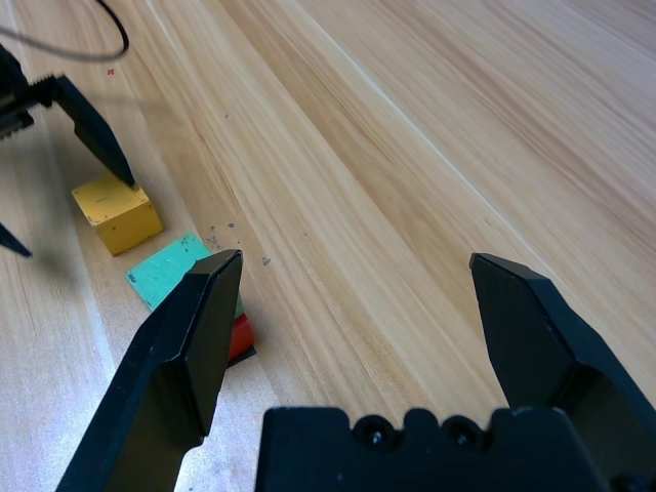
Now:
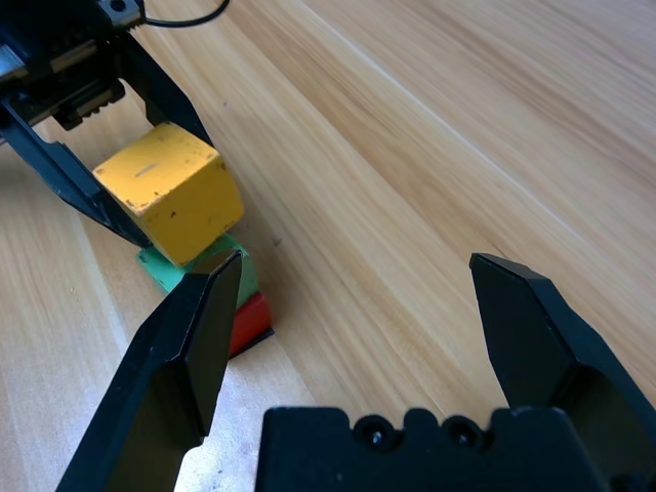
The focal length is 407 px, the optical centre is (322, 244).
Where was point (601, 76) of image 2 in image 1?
[595, 120]
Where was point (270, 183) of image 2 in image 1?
[264, 201]
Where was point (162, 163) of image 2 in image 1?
moved
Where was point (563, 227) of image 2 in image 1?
[545, 268]
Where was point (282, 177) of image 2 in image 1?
[277, 195]
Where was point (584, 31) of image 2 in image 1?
[583, 74]
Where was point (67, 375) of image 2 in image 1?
[46, 380]
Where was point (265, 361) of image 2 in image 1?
[245, 381]
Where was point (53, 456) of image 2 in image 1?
[26, 462]
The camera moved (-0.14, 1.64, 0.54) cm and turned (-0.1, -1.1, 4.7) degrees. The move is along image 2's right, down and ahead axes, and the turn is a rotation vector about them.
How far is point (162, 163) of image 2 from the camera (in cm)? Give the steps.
Match in image 1: it moved, so can't triangulate
Depth by eye ≈ 17.3 cm
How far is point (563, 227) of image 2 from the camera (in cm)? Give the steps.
Match in image 1: (545, 268)
Lens distortion: small
Without the rotation = (545, 268) rotated by (0.1, 1.1, -4.7) degrees = (556, 249)
Disparity in y = 249 − 227 = 22 px
Pixels from centre = 249 − 244 = 5 px
Depth = (focal length × move down − pixels from centre × move ahead) / disparity = (407 × 1.64 − 5 × 0.54) / 22 = (667.48 − 2.7) / 22 = 664.78 / 22 = 30.2 cm
